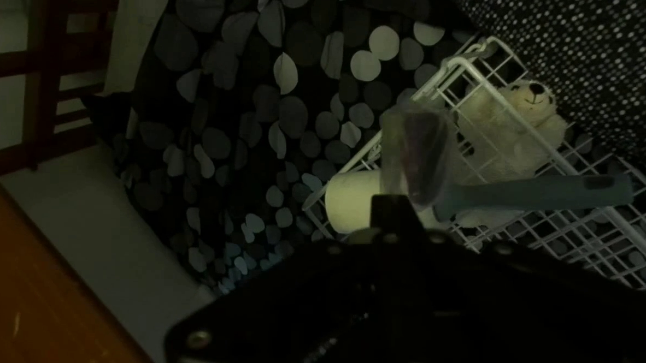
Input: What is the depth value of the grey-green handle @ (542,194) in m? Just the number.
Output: 0.305
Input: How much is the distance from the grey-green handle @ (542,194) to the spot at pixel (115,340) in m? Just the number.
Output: 0.293
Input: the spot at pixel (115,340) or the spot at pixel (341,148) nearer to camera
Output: spot at pixel (115,340)
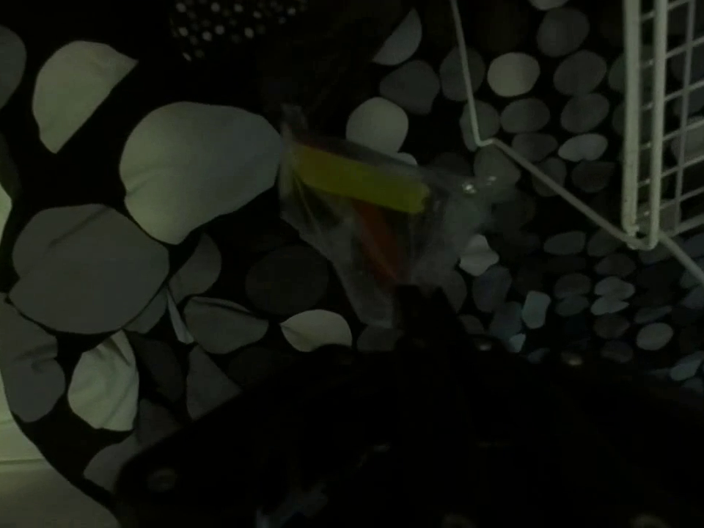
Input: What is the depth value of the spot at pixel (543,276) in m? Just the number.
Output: 0.612
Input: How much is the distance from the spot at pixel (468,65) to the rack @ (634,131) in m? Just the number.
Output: 0.175
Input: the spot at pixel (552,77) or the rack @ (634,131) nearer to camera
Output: rack @ (634,131)
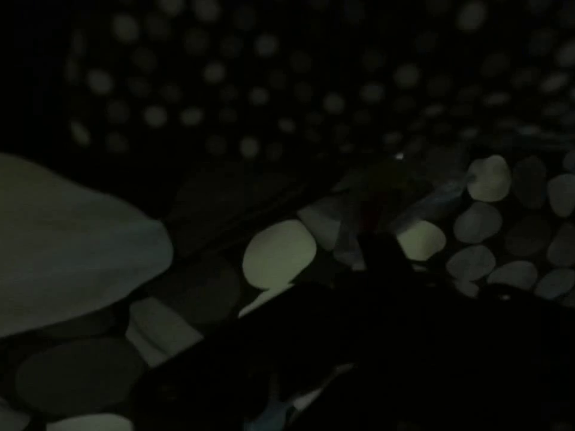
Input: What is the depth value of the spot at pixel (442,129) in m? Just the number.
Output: 0.084
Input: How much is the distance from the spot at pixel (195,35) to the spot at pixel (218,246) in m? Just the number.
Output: 0.147
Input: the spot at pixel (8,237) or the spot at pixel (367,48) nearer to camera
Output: spot at pixel (367,48)
